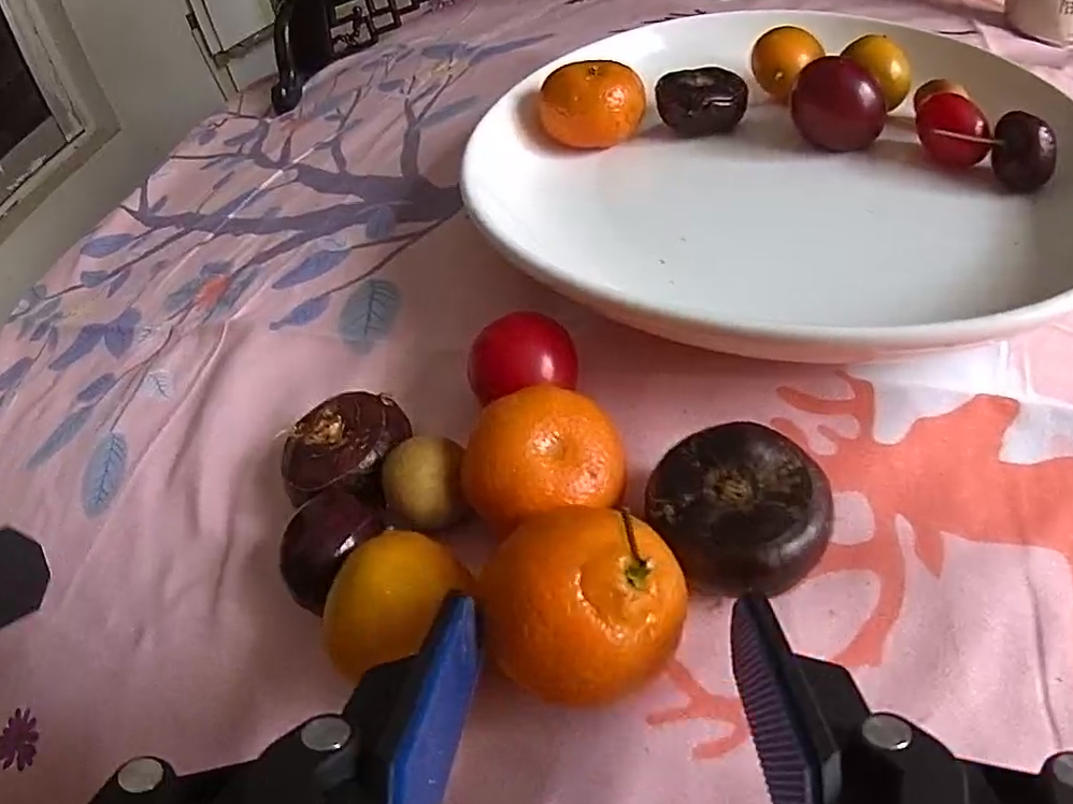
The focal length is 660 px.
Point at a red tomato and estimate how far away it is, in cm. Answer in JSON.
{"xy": [524, 354], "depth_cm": 16.9}
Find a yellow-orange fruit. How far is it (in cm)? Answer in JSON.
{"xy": [386, 600], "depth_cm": 12.3}
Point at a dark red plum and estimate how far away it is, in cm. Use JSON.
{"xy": [838, 102], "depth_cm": 22.0}
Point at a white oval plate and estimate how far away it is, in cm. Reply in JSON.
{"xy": [789, 256], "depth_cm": 20.3}
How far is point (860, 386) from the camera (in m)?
0.17
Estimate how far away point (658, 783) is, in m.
0.12
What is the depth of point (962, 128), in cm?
20.6
